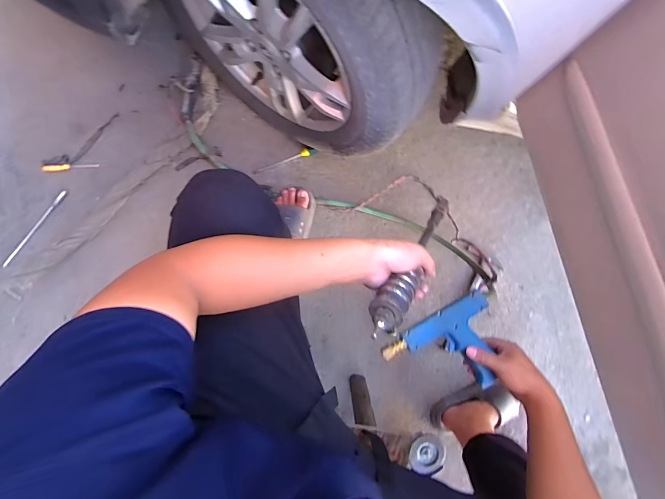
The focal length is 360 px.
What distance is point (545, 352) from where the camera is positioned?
3.355 feet

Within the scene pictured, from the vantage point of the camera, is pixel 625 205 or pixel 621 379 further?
pixel 621 379

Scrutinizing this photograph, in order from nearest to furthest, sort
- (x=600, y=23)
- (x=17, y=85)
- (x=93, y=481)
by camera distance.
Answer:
1. (x=93, y=481)
2. (x=600, y=23)
3. (x=17, y=85)

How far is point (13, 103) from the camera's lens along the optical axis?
2.810ft

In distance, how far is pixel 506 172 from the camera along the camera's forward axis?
3.478ft

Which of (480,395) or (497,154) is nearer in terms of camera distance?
(480,395)

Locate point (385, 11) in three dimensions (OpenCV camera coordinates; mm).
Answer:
(71, -322, 482)

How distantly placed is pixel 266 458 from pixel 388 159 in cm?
89.2

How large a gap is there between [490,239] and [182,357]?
37.84 inches

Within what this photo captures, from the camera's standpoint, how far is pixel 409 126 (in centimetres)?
101.4

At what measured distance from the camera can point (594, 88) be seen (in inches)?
21.61

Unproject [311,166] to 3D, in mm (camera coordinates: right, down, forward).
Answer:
(-58, -233, 996)

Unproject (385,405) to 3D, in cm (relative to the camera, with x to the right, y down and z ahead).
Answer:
(14.1, 41.6, 95.3)

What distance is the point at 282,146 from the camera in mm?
986

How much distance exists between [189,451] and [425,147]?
992 millimetres

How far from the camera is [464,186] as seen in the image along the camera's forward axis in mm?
1044

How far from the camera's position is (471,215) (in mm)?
1045

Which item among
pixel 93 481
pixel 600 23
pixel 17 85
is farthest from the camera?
pixel 17 85

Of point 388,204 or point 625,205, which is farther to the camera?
point 388,204

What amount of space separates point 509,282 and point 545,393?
0.54 m

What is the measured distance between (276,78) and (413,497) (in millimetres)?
814

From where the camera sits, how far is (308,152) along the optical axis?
3.229ft

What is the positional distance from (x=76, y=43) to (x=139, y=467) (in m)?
1.09
